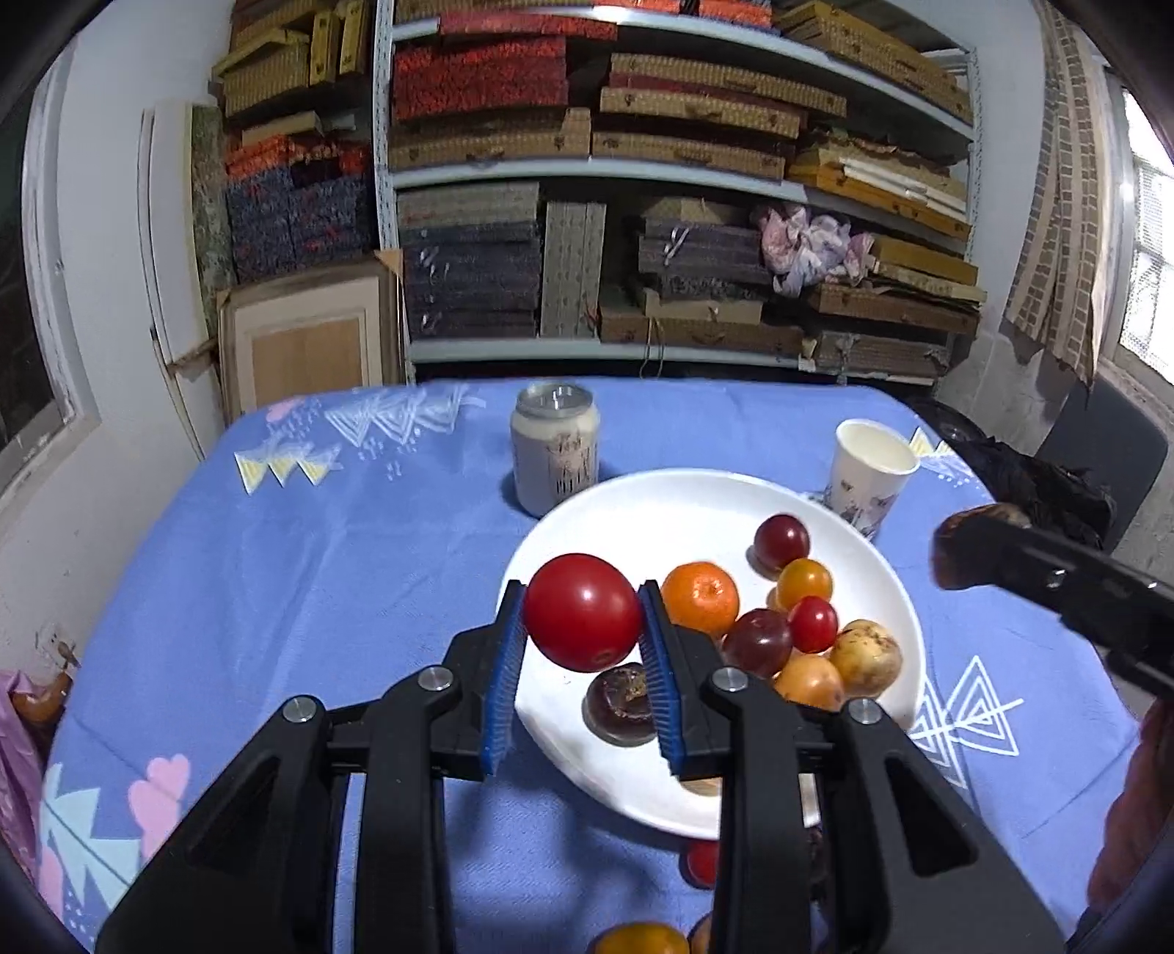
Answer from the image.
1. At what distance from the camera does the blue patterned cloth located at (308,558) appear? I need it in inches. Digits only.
11.5
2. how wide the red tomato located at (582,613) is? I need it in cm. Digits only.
3.0
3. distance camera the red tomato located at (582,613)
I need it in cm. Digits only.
10.0
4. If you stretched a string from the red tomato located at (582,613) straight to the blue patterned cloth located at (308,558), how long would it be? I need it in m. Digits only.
0.283
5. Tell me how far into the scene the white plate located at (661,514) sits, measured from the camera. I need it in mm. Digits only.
320
